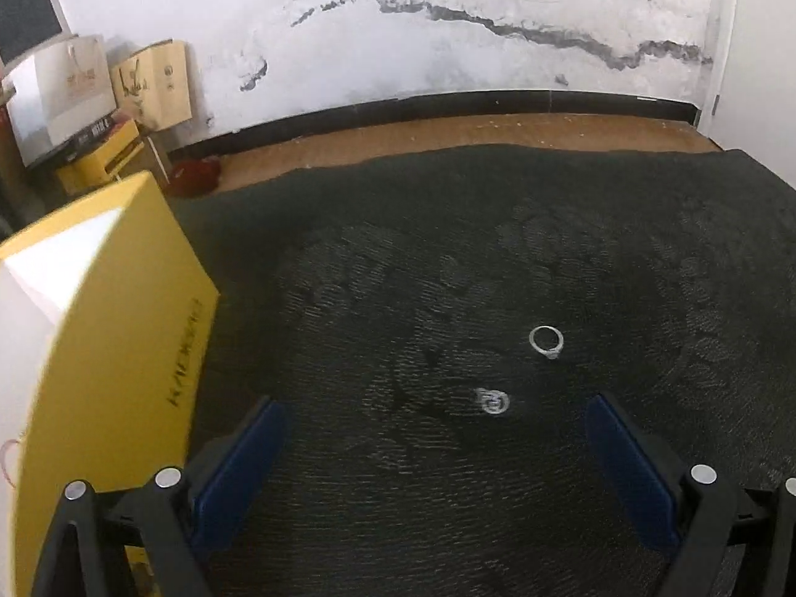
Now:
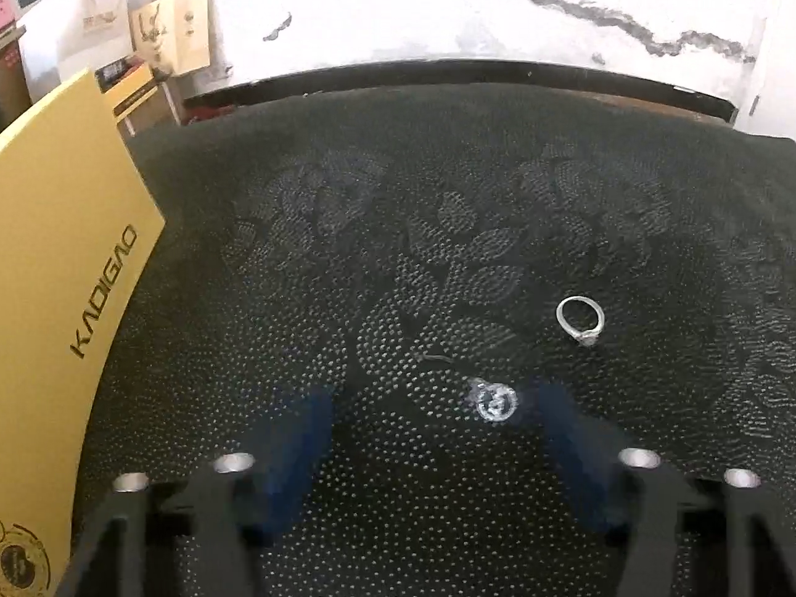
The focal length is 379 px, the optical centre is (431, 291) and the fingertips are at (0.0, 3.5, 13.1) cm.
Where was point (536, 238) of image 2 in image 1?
[513, 286]
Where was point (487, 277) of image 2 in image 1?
[479, 319]
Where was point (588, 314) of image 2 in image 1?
[552, 337]
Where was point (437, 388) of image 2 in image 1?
[454, 397]
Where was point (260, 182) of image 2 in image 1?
[295, 257]
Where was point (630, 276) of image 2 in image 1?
[583, 305]
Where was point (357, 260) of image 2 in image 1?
[386, 316]
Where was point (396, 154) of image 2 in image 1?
[400, 227]
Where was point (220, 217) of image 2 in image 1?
[267, 287]
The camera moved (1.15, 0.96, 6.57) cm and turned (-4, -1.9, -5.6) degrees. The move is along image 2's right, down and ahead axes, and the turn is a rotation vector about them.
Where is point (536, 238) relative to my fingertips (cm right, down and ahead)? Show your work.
Same point in image 1: (513, 286)
Lens distortion: small
With the camera's turn undone = (513, 286) rotated by (4, 1.9, 5.6) degrees = (528, 268)
Parallax in y = 268 - 238 = 30 px
Pixels from centre = 268 - 291 = -23 px
Depth = (focal length * move down - pixels from centre * move ahead) / parallax = (379 * 0.96 - (-23) * 6.57) / 30 = (363.84 - (-151.11)) / 30 = 514.95 / 30 = 17.2 cm
Right of the camera: about 4.9 cm
Down from the camera: about -2.5 cm
From the fingertips = (right, down, depth) - fingertips = (4.9, -2.5, 17.2) - (0.0, 3.5, 13.1) = (4.9, -6.0, 4.1) cm
Between the fingers? no
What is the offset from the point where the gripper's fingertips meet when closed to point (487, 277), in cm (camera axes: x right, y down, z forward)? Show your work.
Same point in image 1: (479, 319)
Lens distortion: small
With the camera's turn undone = (479, 319) rotated by (4, 1.9, 5.6) degrees = (490, 298)
Parallax in y = 298 - 277 = 21 px
Pixels from centre = 298 - 291 = 7 px
Depth = (focal length * move down - pixels from centre * move ahead) / parallax = (379 * 0.96 - 7 * 6.57) / 21 = (363.84 - 45.99) / 21 = 317.85 / 21 = 15.1 cm
Right of the camera = (x - centre x) * depth / focal length = (487 - 431) * 15.1 / 379 = 2.2 cm
Down from the camera = (y - centre y) * depth / focal length = (277 - 291) * 15.1 / 379 = -0.6 cm
From the fingertips = (right, down, depth) - fingertips = (2.2, -0.6, 15.1) - (0.0, 3.5, 13.1) = (2.2, -4.1, 2.0) cm
Between the fingers? no
